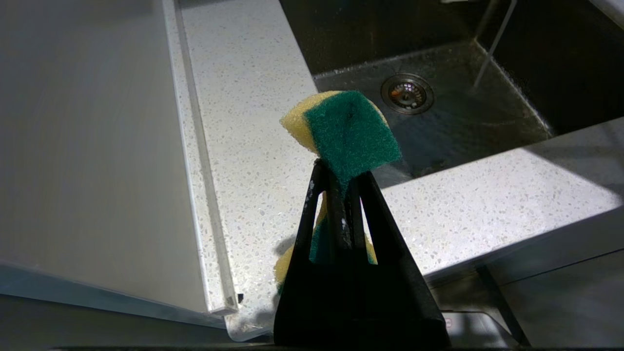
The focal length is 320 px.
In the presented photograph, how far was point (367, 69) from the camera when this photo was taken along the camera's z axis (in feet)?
2.437

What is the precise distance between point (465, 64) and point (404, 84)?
0.558 feet

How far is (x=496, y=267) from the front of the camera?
0.987 metres

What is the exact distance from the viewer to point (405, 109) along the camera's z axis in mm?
694

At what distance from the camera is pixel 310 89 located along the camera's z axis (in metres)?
0.407

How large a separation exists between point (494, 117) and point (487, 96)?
0.060 meters

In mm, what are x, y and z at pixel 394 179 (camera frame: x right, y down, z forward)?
(156, -1, 610)

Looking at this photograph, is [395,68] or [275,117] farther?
[395,68]

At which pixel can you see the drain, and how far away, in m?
(407, 92), 0.715 m

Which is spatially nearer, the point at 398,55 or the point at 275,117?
the point at 275,117

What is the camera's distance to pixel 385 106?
69.9 cm

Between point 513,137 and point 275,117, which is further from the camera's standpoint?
point 513,137

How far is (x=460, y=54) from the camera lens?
770mm

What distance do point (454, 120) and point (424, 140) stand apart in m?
0.089

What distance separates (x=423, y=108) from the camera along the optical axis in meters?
0.695

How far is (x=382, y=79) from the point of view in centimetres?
73.2

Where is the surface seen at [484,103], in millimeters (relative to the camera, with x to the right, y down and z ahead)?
(383, -171, 700)

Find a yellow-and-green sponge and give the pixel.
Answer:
(348,128)

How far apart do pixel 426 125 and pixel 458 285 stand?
0.705m
